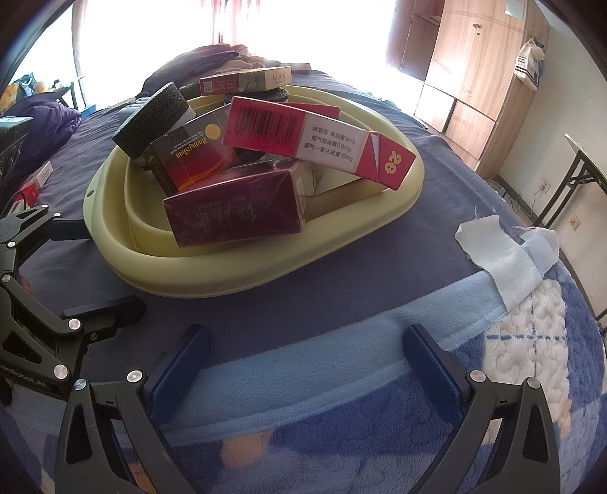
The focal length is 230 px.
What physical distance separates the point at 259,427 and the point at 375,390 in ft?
0.224

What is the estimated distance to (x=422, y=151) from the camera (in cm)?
29.6

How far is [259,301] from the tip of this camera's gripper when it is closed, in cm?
3.7

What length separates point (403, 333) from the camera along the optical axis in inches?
5.10

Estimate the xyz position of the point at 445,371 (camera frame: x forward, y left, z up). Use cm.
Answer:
(7.5, -5.6, -4.6)

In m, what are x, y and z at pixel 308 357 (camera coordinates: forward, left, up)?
(0.126, 0.000, -0.058)

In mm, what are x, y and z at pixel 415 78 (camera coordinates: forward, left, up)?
(1425, -922, 1546)

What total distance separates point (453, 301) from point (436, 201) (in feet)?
0.418

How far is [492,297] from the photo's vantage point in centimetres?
15.5

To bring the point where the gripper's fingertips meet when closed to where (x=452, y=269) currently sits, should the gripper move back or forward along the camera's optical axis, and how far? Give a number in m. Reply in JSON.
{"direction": "forward", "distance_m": 0.045}

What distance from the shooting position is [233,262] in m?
0.107

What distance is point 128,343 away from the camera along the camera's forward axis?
0.120 metres

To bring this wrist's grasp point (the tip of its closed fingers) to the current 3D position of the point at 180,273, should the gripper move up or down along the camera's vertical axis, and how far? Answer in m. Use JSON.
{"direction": "up", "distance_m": 0.029}

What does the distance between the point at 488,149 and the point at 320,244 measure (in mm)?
1863

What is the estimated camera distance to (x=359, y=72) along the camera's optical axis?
59.88 inches

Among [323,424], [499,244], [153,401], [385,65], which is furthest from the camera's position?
[385,65]

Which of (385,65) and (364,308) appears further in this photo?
(385,65)

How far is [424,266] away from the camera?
173 millimetres

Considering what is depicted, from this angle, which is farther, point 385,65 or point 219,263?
point 385,65

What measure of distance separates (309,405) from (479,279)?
174 millimetres

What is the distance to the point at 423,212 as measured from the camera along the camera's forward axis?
215 millimetres

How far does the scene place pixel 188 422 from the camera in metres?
0.097

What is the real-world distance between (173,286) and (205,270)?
0.82 inches

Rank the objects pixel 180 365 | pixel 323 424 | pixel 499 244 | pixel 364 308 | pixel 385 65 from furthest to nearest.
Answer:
pixel 385 65 > pixel 499 244 > pixel 364 308 > pixel 323 424 > pixel 180 365

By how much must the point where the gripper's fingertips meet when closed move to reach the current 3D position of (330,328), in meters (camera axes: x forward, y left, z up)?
(0.009, -0.012, -0.007)

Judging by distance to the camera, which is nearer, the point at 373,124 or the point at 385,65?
the point at 373,124

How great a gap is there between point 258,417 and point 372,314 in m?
0.095
